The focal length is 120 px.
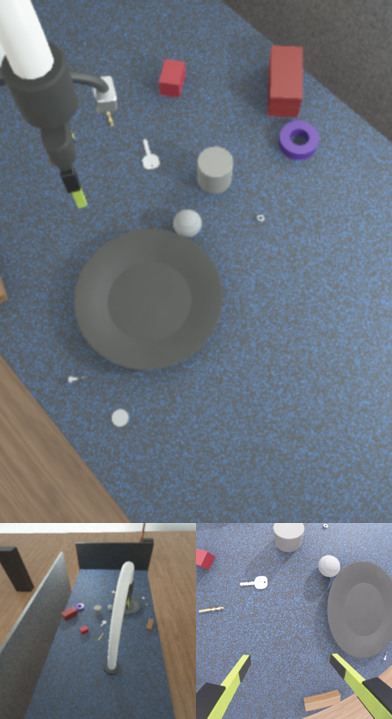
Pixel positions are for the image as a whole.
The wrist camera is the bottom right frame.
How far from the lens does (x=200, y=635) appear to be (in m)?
0.228

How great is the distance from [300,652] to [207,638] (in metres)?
0.217

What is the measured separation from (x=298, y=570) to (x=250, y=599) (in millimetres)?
113

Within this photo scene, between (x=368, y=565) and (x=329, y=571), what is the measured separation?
111 millimetres

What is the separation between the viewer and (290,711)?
0.876ft

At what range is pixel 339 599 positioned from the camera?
9.07 inches

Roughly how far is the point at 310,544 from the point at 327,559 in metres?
0.069

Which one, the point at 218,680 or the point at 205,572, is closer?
the point at 205,572

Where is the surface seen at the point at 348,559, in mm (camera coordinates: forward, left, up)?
(232, -125, 138)

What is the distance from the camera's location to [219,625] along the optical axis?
23.0 cm

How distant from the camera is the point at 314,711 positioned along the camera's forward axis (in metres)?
0.272

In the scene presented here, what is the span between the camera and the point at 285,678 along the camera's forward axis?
0.831 feet

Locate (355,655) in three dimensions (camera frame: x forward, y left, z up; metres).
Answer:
(0.235, -0.136, -0.074)

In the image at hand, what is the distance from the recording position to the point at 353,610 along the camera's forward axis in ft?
0.792

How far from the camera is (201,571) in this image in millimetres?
211
